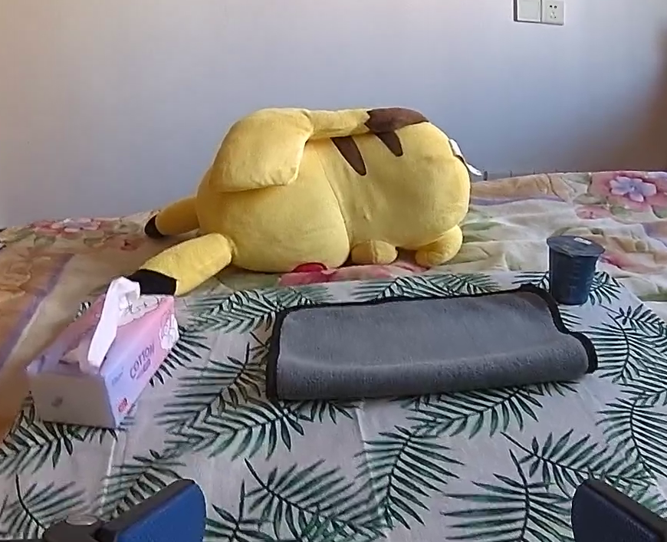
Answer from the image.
- Calculate the distance from the yellow plush toy at (341, 189) to the spot at pixel (60, 349).
- 43.9 cm
- What is the direct line distance between the grey towel at (426, 349) and the spot at pixel (394, 302)?
- 10.7 cm
- Is it the spot at pixel (152, 315) or the spot at pixel (553, 497) that's farther from the camera?
- the spot at pixel (152, 315)
- Looking at this photo, would you say the yellow plush toy at (341, 189) is nearer to the camera than the grey towel at (426, 349)?
- no
